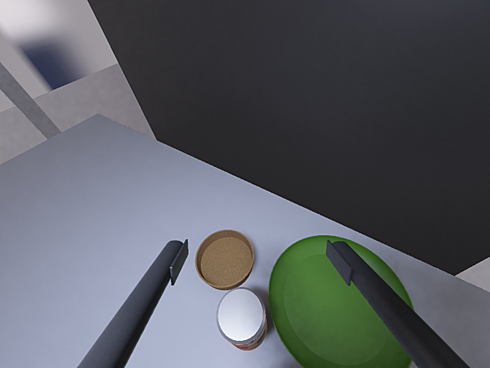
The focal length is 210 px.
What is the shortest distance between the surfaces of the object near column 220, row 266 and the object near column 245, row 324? 2.8 cm
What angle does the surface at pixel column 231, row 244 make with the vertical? 90°
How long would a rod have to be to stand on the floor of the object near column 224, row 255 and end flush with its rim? 2.5 cm
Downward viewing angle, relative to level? 48°
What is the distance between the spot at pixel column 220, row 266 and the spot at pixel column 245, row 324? 17.0 cm
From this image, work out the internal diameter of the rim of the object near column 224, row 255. 12.0 cm
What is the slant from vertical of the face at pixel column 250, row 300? 90°
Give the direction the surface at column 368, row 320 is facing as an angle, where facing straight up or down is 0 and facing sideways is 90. 0°
